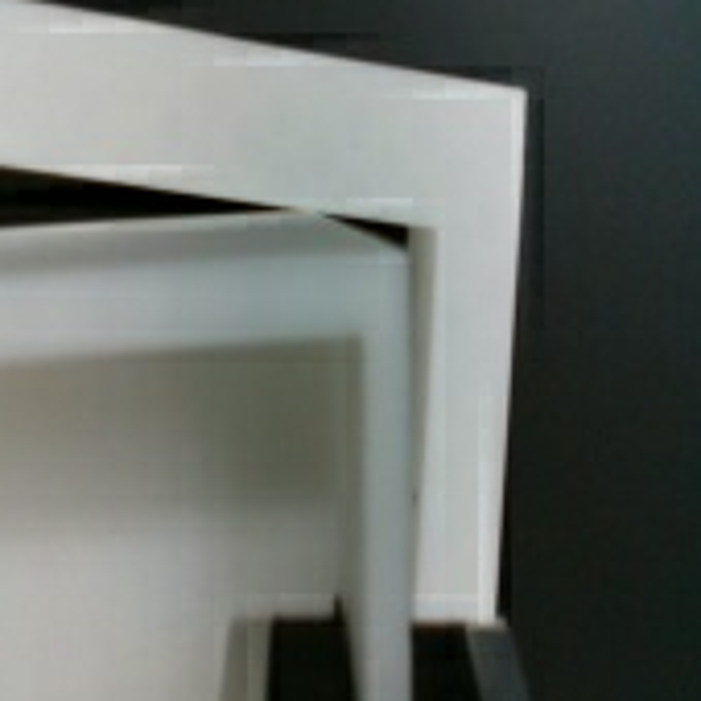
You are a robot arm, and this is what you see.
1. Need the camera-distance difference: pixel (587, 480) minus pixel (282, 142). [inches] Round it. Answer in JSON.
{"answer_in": 2}
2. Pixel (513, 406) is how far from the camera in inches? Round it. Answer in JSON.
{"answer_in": 7}
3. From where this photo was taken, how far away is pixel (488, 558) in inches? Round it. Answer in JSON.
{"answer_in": 6}
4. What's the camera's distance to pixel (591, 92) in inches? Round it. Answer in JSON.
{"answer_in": 7}
